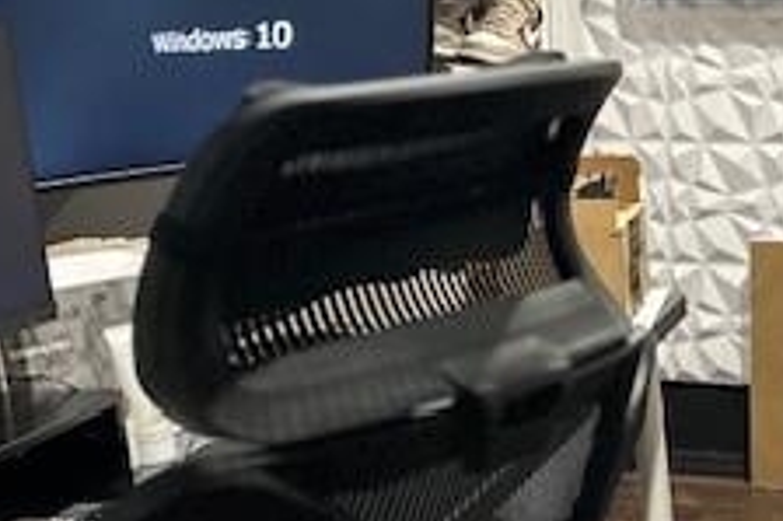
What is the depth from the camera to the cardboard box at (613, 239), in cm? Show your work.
Edge pixels: (621, 152), (620, 303)
Physical size across the line of sight ≈ 30.8 cm
Size in pixels = √((621 - 620)² + (303 - 152)²) = 151 px
Focal length ≈ 1630 px
Distance from the camera = focal length · physical size / size in pixels = 1630 · 30.8 / 151 = 332.5 cm
